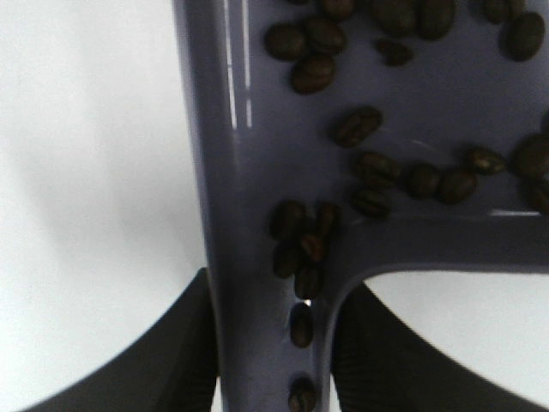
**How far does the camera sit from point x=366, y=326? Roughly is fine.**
I'd say 86 mm.

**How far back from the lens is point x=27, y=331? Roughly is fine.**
It's 148 mm away.

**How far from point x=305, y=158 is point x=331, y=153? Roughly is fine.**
They're about 7 mm apart.

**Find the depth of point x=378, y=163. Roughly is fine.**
Point x=378, y=163 sits about 107 mm away.

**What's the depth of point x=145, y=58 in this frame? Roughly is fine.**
About 101 mm.

